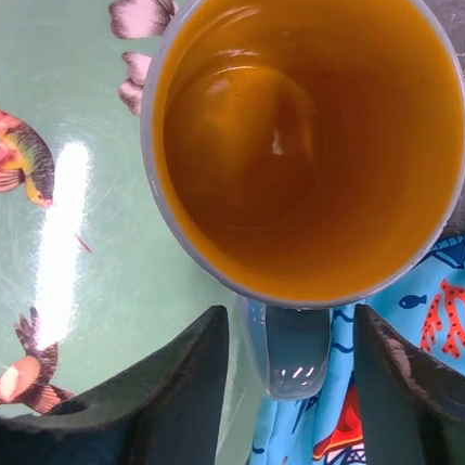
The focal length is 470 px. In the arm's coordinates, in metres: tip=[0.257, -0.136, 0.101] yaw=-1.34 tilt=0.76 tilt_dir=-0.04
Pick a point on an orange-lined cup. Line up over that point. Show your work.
Orange-lined cup: at (314, 235)
Going straight down, the gripper lands at: (288, 317)
Gap right in the image ≈ 0.014 m
Gap up in the image ≈ 0.023 m
Image right, in the arm's axes = (cos(yaw), sin(yaw)) = (cos(-1.34), sin(-1.34)) = (0.229, -0.973)
Image up, in the arm's axes = (-sin(yaw), cos(yaw)) = (0.973, 0.229)
Move = gap right * image right + gap up * image up = 0.014 * (0.229, -0.973) + 0.023 * (0.973, 0.229) = (0.026, -0.008) m
Goal = tip + move = (0.257, -0.136) + (0.026, -0.008) = (0.283, -0.144) m
Length of the move = sqrt(0.026^2 + (-0.008)^2) = 0.027 m
Already lined up (within 0.02 m)? 0.027 >= 0.02, so no
